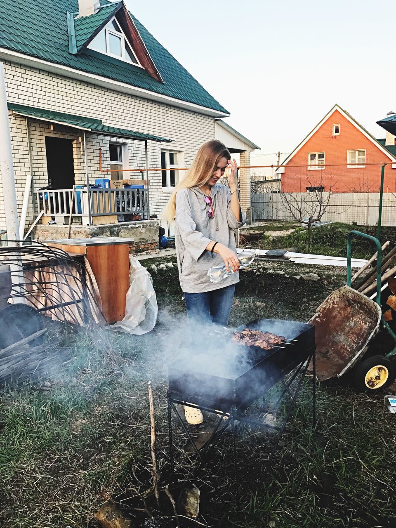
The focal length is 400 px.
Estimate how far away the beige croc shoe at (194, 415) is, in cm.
302.0
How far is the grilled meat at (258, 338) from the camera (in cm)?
257.8
